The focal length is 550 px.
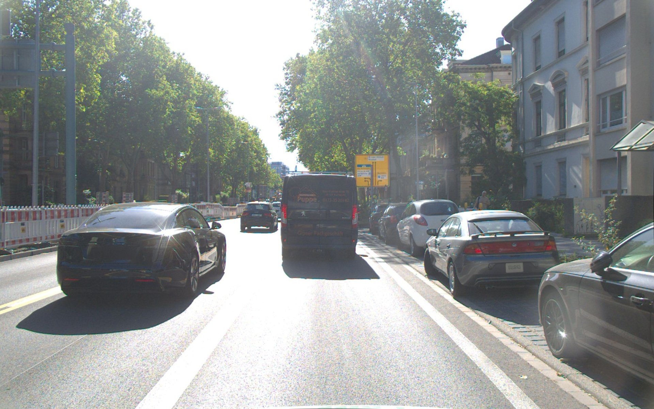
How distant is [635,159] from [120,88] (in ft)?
151

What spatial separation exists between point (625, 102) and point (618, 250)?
21.4 metres

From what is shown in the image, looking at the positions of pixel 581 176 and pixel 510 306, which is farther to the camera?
pixel 581 176

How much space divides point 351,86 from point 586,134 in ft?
46.3

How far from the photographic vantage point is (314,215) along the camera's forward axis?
1388cm

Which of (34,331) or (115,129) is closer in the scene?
(34,331)

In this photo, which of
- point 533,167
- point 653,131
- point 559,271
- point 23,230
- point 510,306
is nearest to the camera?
point 559,271

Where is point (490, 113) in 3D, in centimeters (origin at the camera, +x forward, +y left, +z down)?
(3558, -1024, -538)

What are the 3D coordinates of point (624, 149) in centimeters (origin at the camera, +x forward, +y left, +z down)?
(2087, -1108, -188)

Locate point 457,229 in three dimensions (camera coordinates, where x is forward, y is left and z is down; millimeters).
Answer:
(9519, -2162, 463)

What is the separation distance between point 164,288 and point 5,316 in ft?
6.50

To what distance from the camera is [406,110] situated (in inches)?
1414

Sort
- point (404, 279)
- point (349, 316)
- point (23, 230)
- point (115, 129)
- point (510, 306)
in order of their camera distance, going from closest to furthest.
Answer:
point (349, 316) < point (510, 306) < point (404, 279) < point (23, 230) < point (115, 129)

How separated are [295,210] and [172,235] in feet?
19.6

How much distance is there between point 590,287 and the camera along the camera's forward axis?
481cm

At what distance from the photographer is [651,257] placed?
164 inches

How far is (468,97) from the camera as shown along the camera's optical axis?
36112 mm

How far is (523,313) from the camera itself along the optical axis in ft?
24.7

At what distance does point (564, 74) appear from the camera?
1175 inches

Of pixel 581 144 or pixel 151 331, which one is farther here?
pixel 581 144

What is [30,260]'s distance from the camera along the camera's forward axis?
1345 cm

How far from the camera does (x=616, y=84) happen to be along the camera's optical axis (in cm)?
2349

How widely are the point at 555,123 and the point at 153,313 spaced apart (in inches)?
1137
